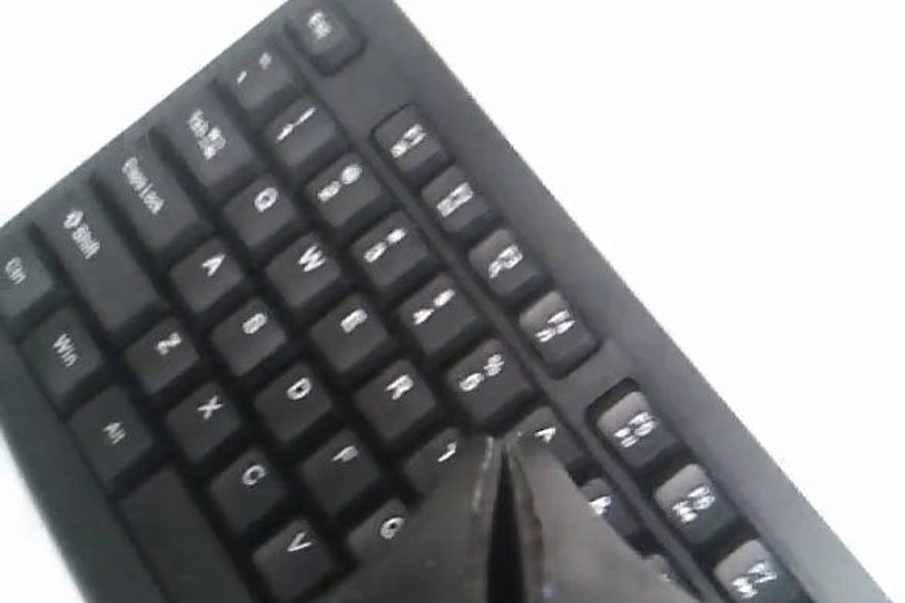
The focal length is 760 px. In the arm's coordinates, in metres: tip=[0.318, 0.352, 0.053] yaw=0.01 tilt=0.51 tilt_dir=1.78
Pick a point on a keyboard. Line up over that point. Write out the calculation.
Keyboard: pixel (310, 278)
Going straight down, the gripper lands at: (518, 502)
Error right in the image: about -0.050 m
Error up in the image: about 0.049 m
Image right, in the arm's axes = (cos(yaw), sin(yaw)) = (cos(0.01), sin(0.01)) = (1.000, 0.010)
Image up, in the arm's axes = (-sin(yaw), cos(yaw)) = (-0.010, 1.000)
Move = error right * image right + error up * image up = -0.050 * (1.000, 0.010) + 0.049 * (-0.010, 1.000) = (-0.050, 0.049) m
Goal = tip + move = (0.318, 0.352) + (-0.050, 0.049) = (0.268, 0.401) m
Length of the move = sqrt((-0.050)^2 + 0.049^2) = 0.070 m
Lined up before moving (within 0.02 m)? 0.070 >= 0.02, so no
